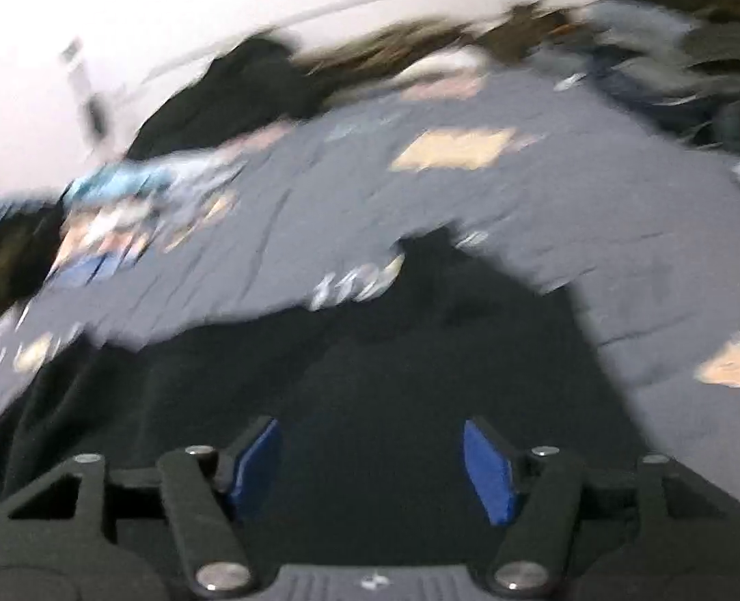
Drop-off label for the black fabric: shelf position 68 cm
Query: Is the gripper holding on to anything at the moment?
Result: No, its fingers are open and empty
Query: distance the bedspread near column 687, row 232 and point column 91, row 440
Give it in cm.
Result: 60.0 centimeters.
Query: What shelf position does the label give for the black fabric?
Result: 68 cm
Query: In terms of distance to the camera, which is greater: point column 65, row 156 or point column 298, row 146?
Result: Point column 65, row 156.
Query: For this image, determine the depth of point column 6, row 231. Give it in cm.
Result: 110.0 centimeters.
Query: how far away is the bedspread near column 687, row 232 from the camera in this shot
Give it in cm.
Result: 43.6 centimeters.
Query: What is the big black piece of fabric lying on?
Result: A grey cloth-covered surface
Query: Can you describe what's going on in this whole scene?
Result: A gripper with two blue-padded fingers is positioned over a large piece of black fabric spread on a grey cloth-covered surface. Piles of dark and colourful items, which look like clothes or fabric, sit around the far edges against a pale wall. The picture is blurry, as if the camera was moving.
